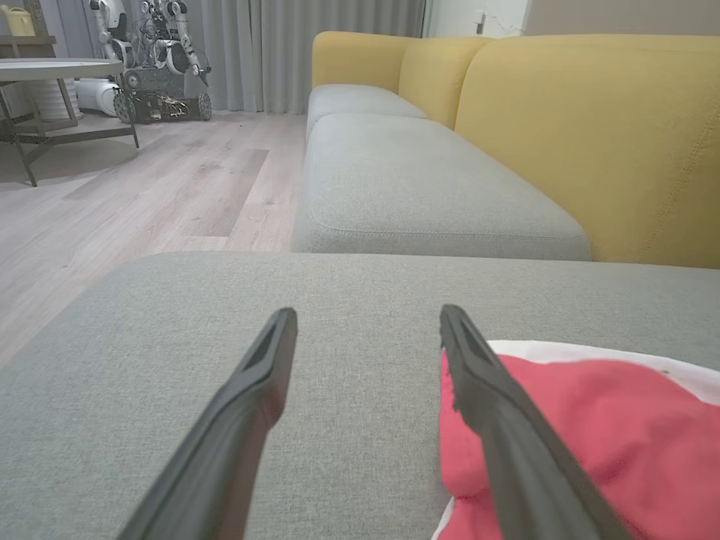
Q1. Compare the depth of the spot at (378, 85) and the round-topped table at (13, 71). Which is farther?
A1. the spot at (378, 85)

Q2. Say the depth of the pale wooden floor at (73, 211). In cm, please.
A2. 137.5cm

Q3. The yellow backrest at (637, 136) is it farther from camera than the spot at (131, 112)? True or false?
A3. false

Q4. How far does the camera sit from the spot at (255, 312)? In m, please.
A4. 0.345m

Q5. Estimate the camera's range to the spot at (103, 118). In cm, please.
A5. 277.9cm

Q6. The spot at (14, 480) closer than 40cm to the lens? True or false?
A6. true

